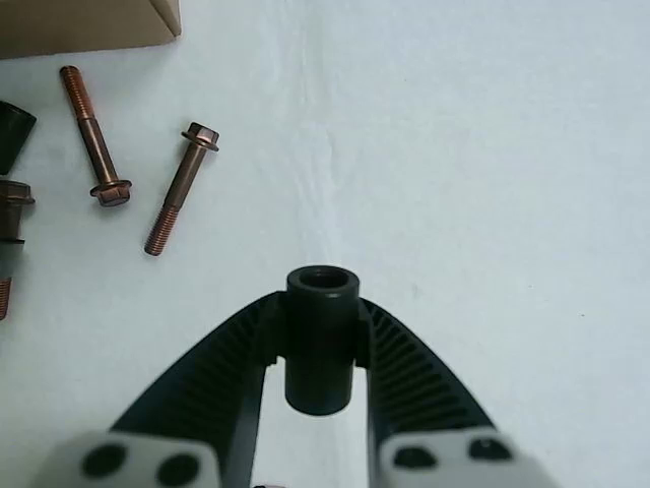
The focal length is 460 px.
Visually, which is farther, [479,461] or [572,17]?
[572,17]

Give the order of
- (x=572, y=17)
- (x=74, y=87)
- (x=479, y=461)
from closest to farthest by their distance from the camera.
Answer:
1. (x=479, y=461)
2. (x=74, y=87)
3. (x=572, y=17)

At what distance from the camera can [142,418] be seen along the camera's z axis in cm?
8.4

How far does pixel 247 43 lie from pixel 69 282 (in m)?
0.159

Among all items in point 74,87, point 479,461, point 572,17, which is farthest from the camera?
point 572,17

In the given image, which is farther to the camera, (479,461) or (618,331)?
(618,331)

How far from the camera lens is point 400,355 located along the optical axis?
0.110 metres

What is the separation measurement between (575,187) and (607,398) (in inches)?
5.03

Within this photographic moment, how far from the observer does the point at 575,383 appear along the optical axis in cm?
27.3

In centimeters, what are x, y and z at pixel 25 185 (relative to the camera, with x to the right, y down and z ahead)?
(-15.8, -3.0, 23.5)

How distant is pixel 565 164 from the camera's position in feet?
0.868

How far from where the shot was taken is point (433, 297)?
0.263 metres

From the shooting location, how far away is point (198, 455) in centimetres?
7.4

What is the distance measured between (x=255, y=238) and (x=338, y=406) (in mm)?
135

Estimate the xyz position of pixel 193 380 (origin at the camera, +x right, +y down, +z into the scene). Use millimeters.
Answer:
(-29, 29, 96)

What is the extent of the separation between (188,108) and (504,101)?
17.4 centimetres

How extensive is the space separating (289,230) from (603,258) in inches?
7.26

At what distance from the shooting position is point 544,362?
0.889 feet

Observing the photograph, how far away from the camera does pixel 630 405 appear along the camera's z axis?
277 millimetres

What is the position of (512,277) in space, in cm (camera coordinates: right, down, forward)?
(10.3, 1.9, 26.6)

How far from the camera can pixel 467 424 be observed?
86 mm

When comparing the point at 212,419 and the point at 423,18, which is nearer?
the point at 212,419

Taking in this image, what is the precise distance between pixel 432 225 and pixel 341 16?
0.406 feet
